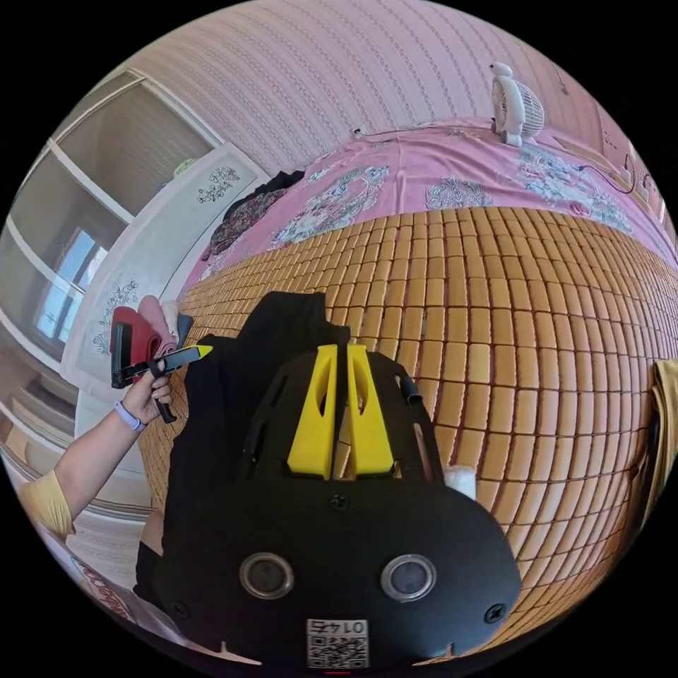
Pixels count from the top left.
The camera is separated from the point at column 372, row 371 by 9.3 cm.
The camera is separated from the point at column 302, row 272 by 31.4 cm.
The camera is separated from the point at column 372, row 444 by 6.3 cm.
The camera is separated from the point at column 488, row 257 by 16.9 cm.
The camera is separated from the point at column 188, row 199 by 72.3 cm.
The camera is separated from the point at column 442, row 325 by 16.8 cm.
